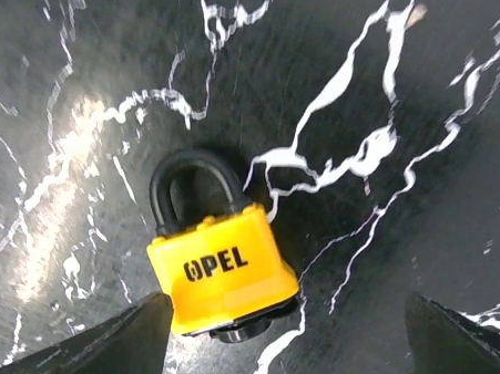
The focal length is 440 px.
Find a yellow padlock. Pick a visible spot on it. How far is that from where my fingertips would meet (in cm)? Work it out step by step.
Where the fingertips would meet: at (287, 293), depth ≈ 14.9 cm
Yellow padlock: at (223, 271), depth ≈ 15.3 cm
Ahead = object depth - fingertip depth = 15.3 - 14.9 = 0.4 cm
Right of the fingertips ≈ -2.3 cm
Down from the fingertips ≈ -0.7 cm
Straight-line distance = √(ahead² + right² + down²) = √(0.4² + (-2.3)² + (-0.7)²) = 2.4 cm
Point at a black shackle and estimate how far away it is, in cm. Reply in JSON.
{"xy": [193, 157], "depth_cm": 16.1}
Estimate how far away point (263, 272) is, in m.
0.155
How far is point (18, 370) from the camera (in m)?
0.081
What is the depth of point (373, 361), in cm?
19.5
